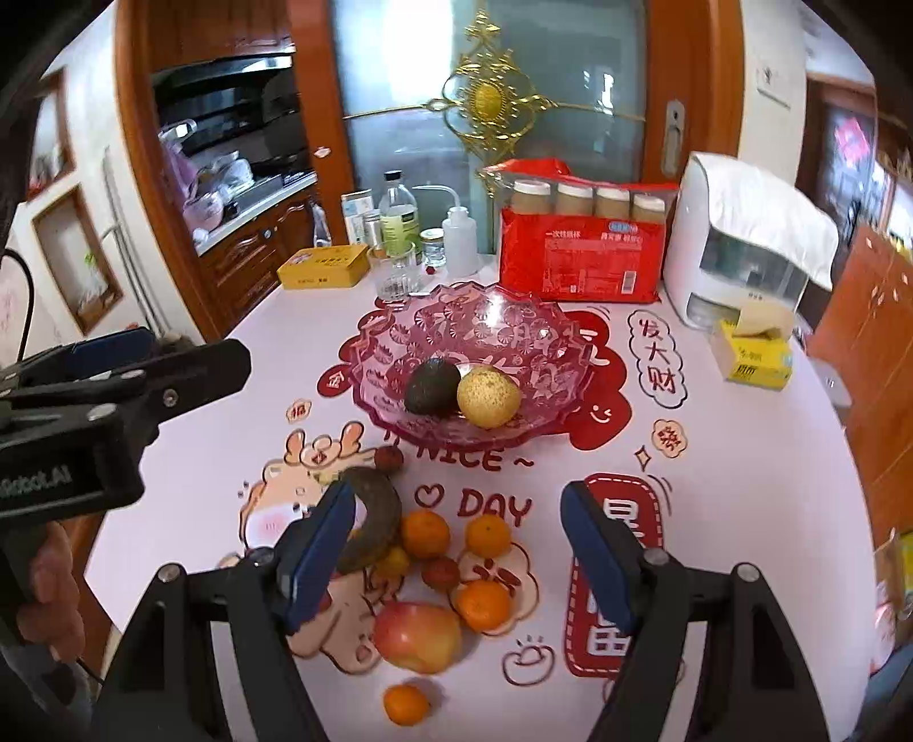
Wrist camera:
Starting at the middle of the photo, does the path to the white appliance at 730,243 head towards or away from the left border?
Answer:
away from
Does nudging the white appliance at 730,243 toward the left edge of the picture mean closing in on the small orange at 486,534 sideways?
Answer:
yes
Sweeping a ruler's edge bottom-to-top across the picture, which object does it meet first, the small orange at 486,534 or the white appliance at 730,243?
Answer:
the small orange
